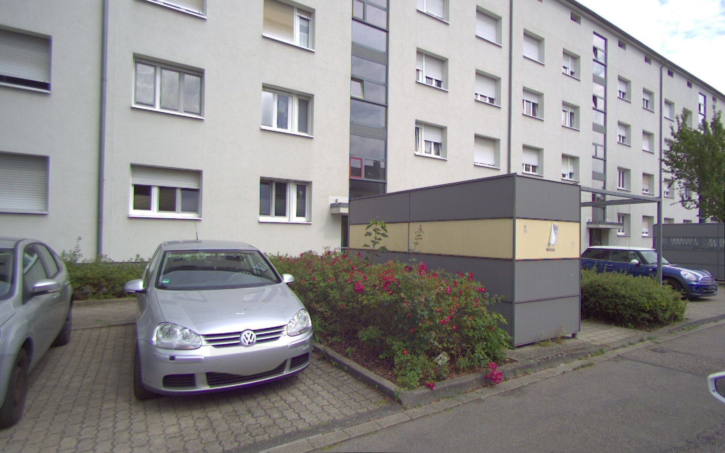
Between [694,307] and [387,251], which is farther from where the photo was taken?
[694,307]

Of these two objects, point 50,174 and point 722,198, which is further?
point 722,198

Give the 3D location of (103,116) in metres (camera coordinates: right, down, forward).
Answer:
(-6.60, -2.74, 9.38)

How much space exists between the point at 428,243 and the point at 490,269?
1371 mm

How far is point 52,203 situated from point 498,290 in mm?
10100

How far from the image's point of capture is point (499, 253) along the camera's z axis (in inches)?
200

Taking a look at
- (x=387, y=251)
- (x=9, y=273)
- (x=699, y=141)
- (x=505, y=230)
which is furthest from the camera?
(x=699, y=141)

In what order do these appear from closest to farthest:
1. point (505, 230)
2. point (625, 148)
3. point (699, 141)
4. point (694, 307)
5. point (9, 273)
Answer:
point (9, 273) < point (505, 230) < point (694, 307) < point (699, 141) < point (625, 148)

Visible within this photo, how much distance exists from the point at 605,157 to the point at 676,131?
11.6ft

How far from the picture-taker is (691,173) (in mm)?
19386

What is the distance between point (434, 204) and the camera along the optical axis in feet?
20.7

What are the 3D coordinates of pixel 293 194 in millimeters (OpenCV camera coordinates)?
(-2388, -1133, 12464)

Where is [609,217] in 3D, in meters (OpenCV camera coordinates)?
(15.13, -0.70, 23.04)

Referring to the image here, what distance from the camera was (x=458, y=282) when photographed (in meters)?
4.57

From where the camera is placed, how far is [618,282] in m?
6.89

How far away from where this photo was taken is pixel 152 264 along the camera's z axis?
431cm

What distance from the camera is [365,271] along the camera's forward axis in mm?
5699

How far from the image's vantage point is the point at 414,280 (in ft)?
13.3

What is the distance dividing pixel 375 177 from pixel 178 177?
7.33 metres

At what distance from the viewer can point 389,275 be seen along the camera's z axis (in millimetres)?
4372

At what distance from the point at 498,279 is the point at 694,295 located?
9544 mm

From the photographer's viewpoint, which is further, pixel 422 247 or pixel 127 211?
pixel 127 211

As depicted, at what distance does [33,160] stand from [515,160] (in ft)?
58.8
